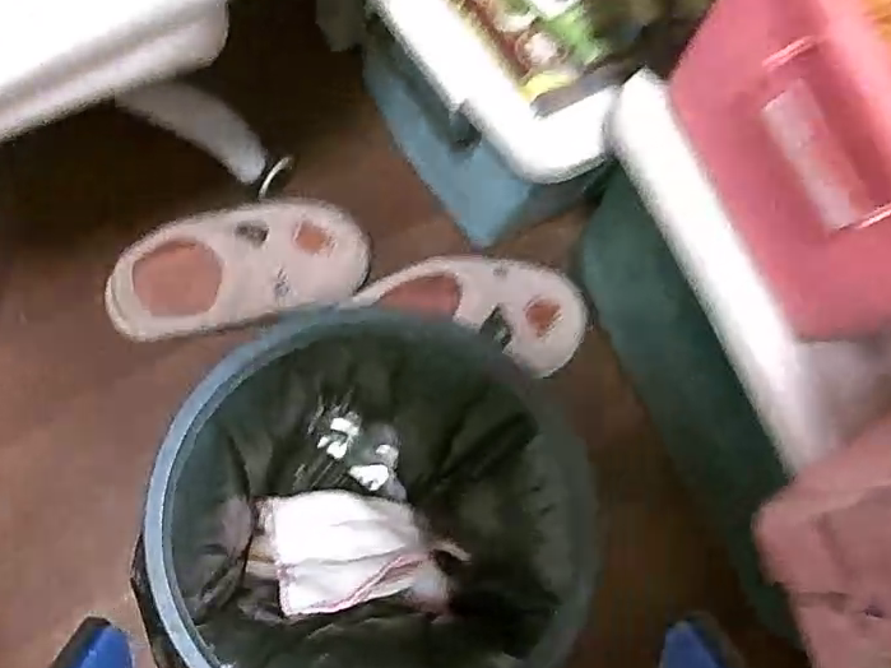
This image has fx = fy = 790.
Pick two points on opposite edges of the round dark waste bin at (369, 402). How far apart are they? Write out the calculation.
True size ≈ 27.1 cm
Edges: (145, 506), (595, 583)
Size in pixels = √((595 − 145)² + (583 − 506)²) = 457 px
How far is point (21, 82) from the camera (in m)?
0.353
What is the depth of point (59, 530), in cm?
71.7
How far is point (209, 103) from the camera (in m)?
0.688
